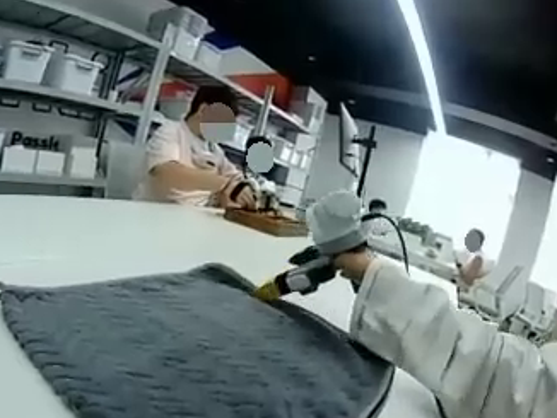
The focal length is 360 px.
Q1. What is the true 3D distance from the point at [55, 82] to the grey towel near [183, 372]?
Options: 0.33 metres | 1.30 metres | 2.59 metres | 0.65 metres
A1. 2.59 metres

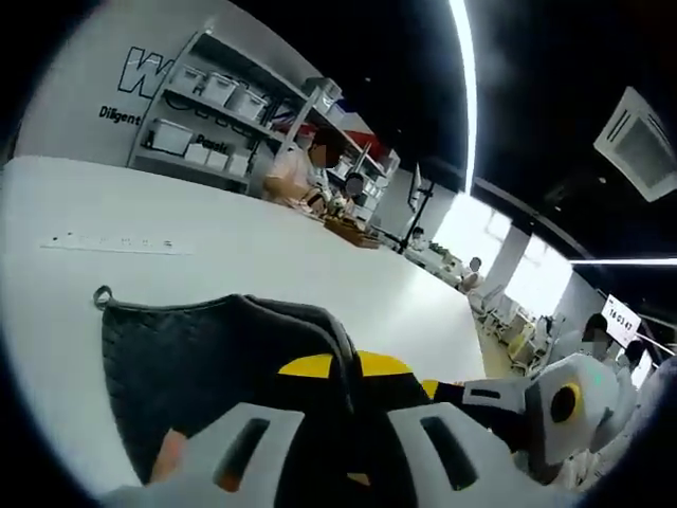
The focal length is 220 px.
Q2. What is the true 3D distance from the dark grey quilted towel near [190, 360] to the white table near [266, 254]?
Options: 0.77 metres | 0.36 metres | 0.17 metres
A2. 0.36 metres

